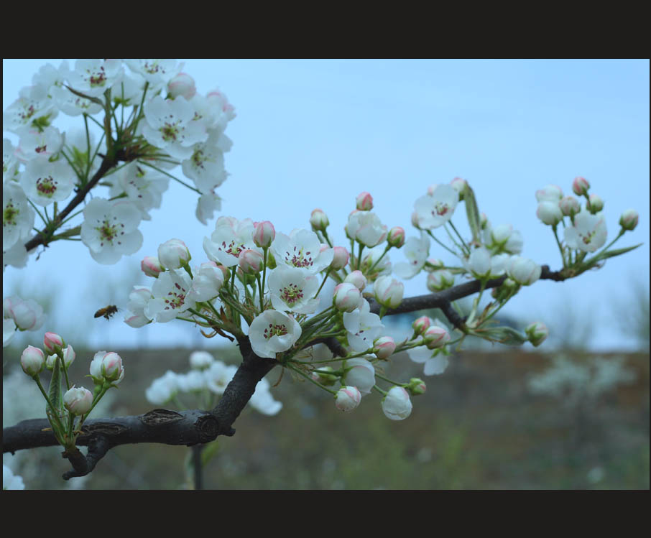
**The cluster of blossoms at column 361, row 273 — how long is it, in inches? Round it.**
8 in

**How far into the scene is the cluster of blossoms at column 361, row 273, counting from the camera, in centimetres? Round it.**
53 cm

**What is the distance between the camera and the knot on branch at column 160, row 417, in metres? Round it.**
0.50 m

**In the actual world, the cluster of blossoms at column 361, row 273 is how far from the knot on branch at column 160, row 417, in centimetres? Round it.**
13 cm

